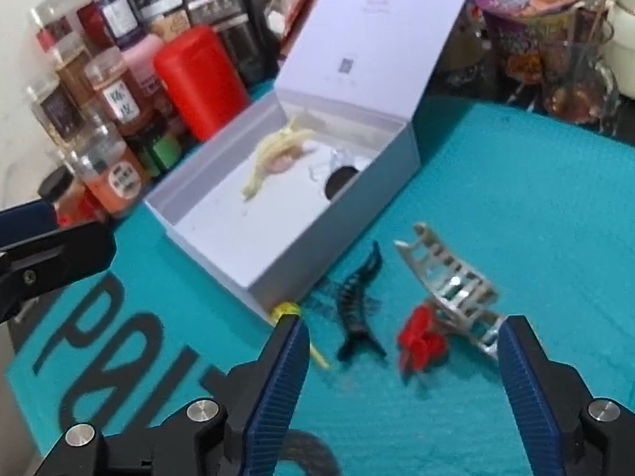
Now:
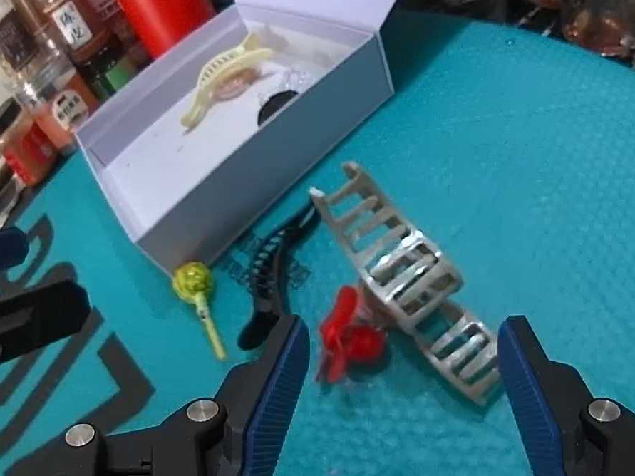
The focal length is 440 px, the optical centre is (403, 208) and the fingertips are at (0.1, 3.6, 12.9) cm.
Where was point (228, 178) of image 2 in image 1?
[314, 239]
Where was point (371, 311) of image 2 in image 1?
[435, 322]
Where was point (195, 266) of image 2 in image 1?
[287, 306]
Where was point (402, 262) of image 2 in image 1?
[458, 285]
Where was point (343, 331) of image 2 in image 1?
[418, 338]
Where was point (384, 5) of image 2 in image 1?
[413, 99]
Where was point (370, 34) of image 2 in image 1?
[404, 122]
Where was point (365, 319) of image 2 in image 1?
[432, 328]
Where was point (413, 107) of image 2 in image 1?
[438, 176]
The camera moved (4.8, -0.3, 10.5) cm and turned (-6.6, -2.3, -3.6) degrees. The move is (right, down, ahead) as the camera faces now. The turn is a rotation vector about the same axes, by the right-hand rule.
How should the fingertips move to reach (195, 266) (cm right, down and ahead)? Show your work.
Match in image 1: (287, 306)
Lens distortion: too large to triangulate
Estimated depth ≈ 25.2 cm
Right of the camera ≈ -13.0 cm
Down from the camera ≈ 3.7 cm
From the fingertips = (right, down, depth) - fingertips = (-13.0, 3.7, 25.2) - (0.1, 3.6, 12.9) = (-13.1, 0.1, 12.3) cm
Between the fingers? no
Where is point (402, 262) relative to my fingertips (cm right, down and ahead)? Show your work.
Match in image 1: (458, 285)
Lens distortion: small
Without the rotation = (458, 285) rotated by (6.6, 2.3, 3.6) degrees = (472, 238)
Shift in x = 472 - 402 = 70 px
Pixels from centre = 472 - 403 = 69 px
Depth = (focal length · move right - pixels from centre · move ahead) / shift = (440 · 4.8 - 69 · 10.5) / 70 = (2112 - 724.5) / 70 = 1387.5 / 70 = 19.8 cm
Right of the camera = (x - centre x) · depth / focal length = (402 - 403) · 19.8 / 440 = 0.0 cm
Down from the camera = (y - centre y) · depth / focal length = (262 - 208) · 19.8 / 440 = 2.4 cm
From the fingertips = (right, down, depth) - fingertips = (0.0, 2.4, 19.8) - (0.1, 3.6, 12.9) = (-0.1, -1.2, 6.9) cm
Between the fingers? no
